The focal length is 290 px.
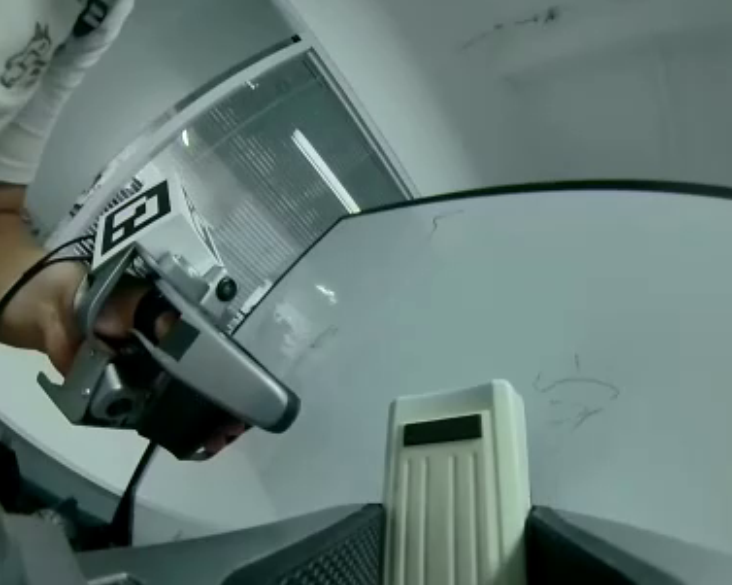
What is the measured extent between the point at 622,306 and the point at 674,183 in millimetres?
179

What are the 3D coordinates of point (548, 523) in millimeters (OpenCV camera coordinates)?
(46, 62, 52)

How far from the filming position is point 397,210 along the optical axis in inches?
24.07

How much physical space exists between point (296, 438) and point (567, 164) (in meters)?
2.647

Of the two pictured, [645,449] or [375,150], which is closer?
[645,449]

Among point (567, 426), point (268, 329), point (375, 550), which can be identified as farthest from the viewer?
point (268, 329)

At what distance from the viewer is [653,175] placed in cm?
143.8

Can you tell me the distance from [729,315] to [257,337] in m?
0.663

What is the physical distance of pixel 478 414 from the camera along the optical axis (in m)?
0.086

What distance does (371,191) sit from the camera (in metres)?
1.600

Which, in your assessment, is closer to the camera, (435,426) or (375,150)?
(435,426)

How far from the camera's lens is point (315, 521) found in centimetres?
6.8

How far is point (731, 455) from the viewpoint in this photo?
5.1 centimetres

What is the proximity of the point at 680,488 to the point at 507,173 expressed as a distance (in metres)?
2.264

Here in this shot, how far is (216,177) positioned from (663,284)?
1574 millimetres

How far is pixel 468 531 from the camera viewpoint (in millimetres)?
64

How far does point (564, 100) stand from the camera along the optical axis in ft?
5.398

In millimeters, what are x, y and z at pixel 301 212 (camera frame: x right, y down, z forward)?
(-312, -383, 1501)

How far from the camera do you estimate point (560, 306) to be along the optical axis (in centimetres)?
18.8

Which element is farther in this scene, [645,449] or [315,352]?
[315,352]

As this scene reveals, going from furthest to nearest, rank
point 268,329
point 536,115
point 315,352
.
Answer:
1. point 536,115
2. point 268,329
3. point 315,352

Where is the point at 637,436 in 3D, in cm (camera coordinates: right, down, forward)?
(13.2, 6.7, 9.1)

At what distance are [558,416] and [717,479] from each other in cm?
9.2
